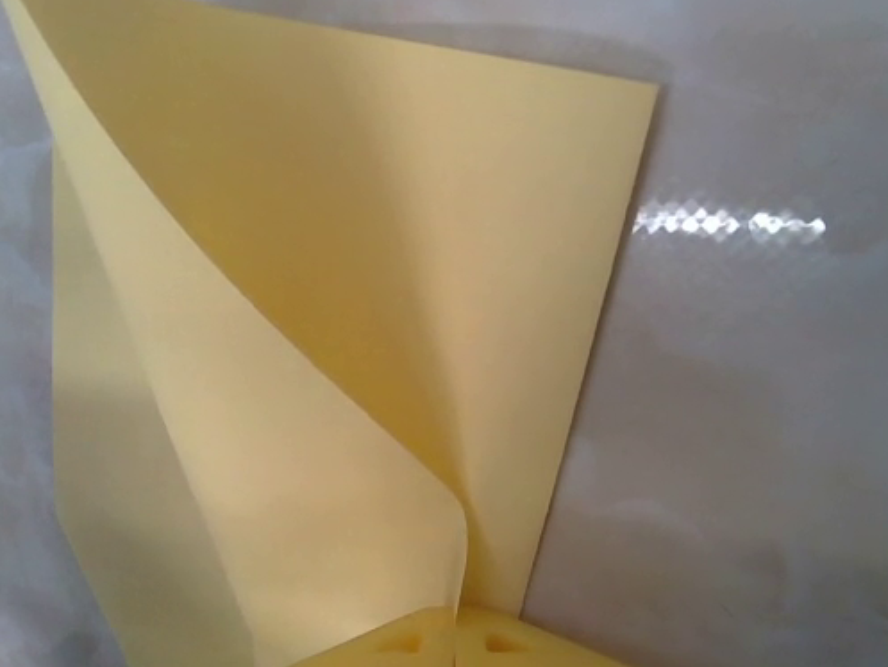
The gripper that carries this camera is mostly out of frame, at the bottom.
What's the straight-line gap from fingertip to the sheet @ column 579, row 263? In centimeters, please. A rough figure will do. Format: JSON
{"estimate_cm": 5}
